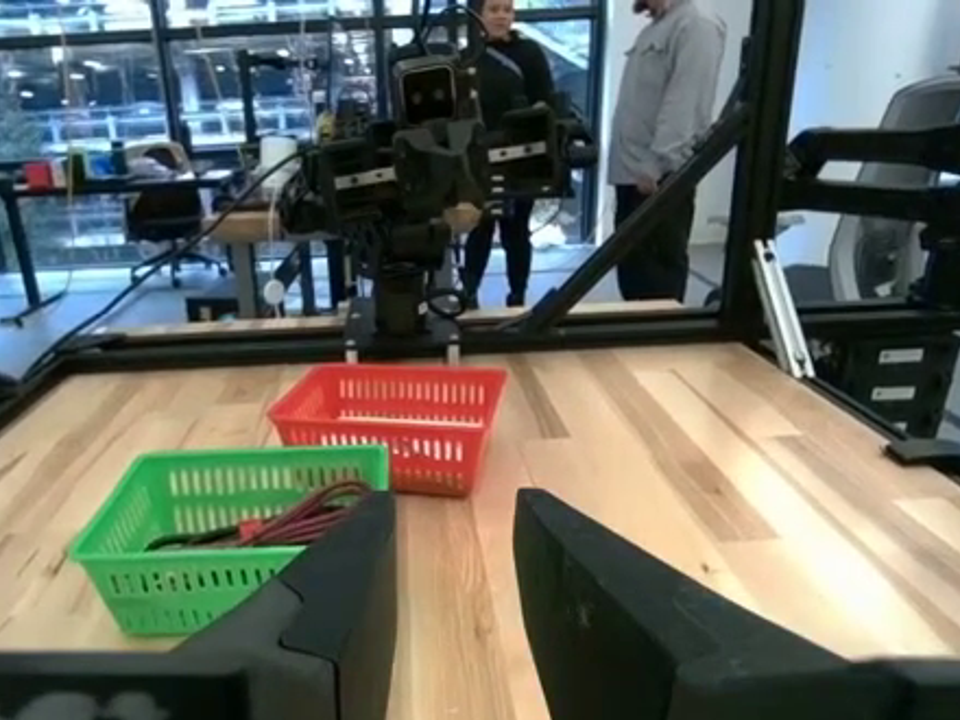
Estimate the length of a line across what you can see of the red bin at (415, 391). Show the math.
True size: about 15.3 cm
Opposite edges: (273, 423), (486, 433)
Size in pixels = sqrt((486 - 273)^2 + (433 - 423)^2) = 213 px
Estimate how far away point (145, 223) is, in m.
3.407
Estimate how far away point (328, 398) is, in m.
0.586
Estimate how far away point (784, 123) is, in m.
0.670
